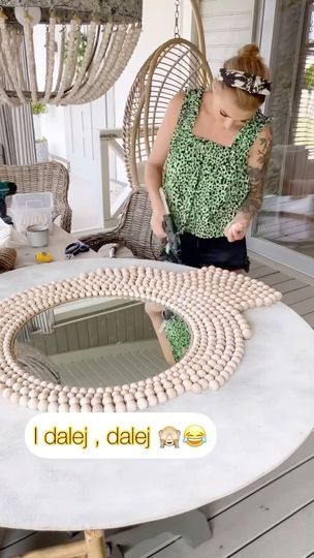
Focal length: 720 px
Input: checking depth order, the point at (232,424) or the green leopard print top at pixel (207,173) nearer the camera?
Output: The point at (232,424) is in front.
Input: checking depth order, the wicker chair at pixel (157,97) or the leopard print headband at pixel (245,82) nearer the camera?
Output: The leopard print headband is in front.
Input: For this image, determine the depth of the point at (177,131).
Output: Somewhere near 273.6 cm.
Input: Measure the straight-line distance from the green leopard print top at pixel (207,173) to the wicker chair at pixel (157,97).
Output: Somewhere around 146.1 cm.
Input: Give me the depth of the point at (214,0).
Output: Roughly 473.0 cm.
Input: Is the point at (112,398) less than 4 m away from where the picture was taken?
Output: Yes
